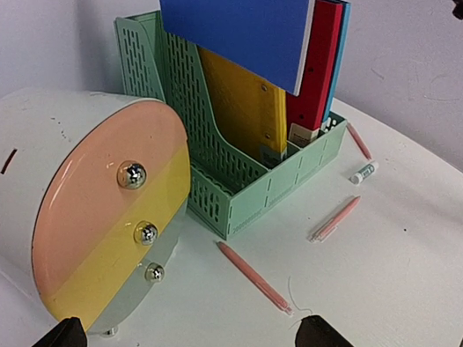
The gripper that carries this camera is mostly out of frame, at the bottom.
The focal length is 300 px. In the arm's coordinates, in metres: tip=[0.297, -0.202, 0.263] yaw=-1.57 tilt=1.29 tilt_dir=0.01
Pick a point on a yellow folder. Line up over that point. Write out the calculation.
Yellow folder: at (247, 109)
Going straight down, the gripper lands: below the image
Error right in the image ≈ 0.077 m
Error up in the image ≈ 0.346 m
Image right, in the arm's axes = (cos(yaw), sin(yaw)) = (cos(-1.57), sin(-1.57)) = (0.001, -1.000)
Image up, in the arm's axes = (-sin(yaw), cos(yaw)) = (1.000, 0.001)
Move = error right × image right + error up × image up = 0.077 × (0.001, -1.000) + 0.346 × (1.000, 0.001) = (0.346, -0.077) m
Goal = tip + move = (0.297, -0.202) + (0.346, -0.077) = (0.643, -0.279) m
Distance to move = √(0.346² + (-0.077)²) = 0.354 m
Lined up before the move (within 0.02 m)? 0.354 ≥ 0.02, so no
